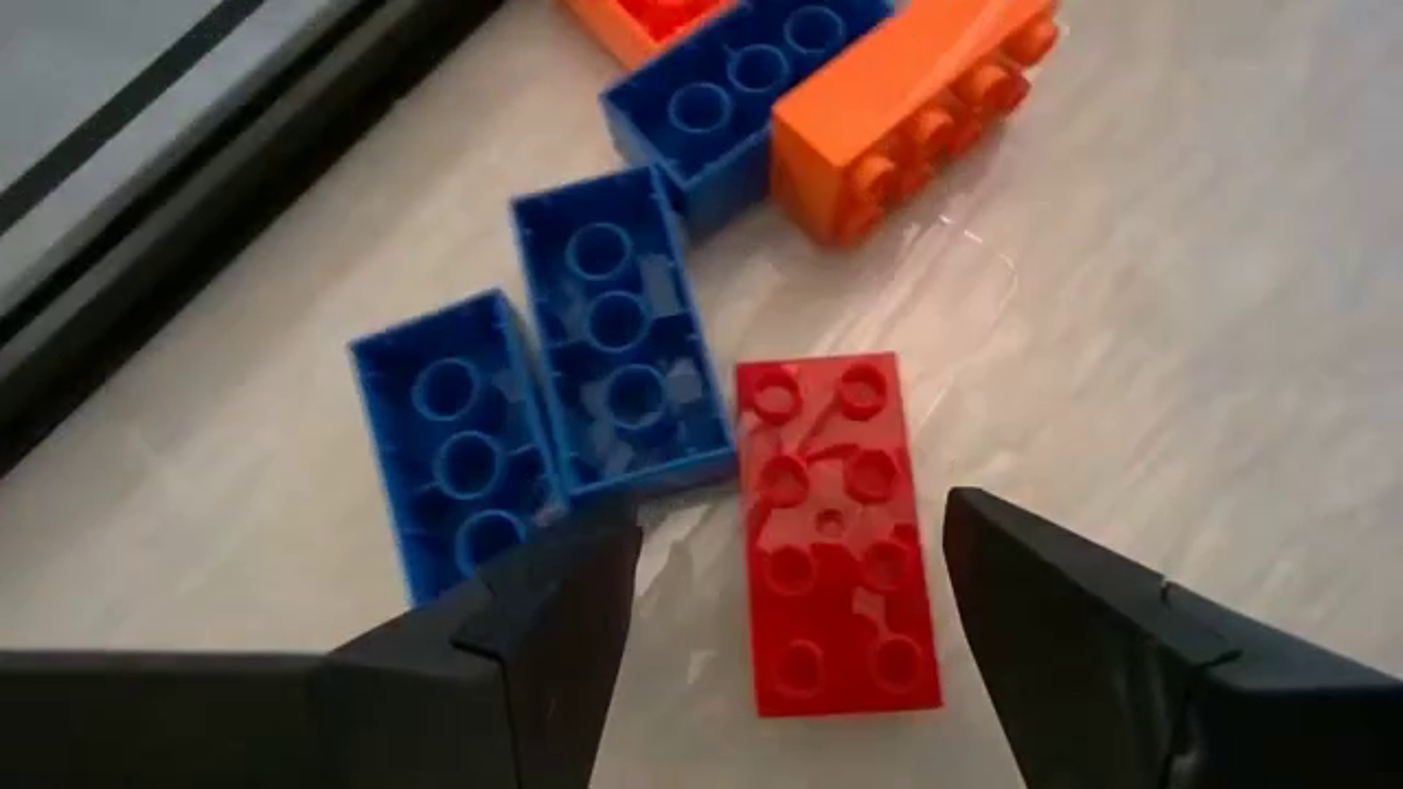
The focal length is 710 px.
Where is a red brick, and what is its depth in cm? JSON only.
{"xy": [838, 527], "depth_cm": 12.7}
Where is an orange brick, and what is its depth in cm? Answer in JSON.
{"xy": [910, 119], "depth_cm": 13.9}
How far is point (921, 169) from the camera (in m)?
0.156
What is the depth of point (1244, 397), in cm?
15.0
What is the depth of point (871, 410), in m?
0.130
